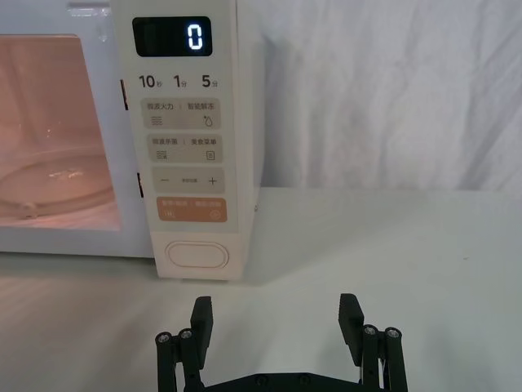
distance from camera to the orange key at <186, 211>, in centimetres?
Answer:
27.1 cm
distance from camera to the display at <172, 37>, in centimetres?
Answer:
21.3 cm
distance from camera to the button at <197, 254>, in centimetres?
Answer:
29.1 cm
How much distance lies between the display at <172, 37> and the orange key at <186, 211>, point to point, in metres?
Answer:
0.132 m
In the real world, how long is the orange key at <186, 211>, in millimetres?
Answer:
59 mm
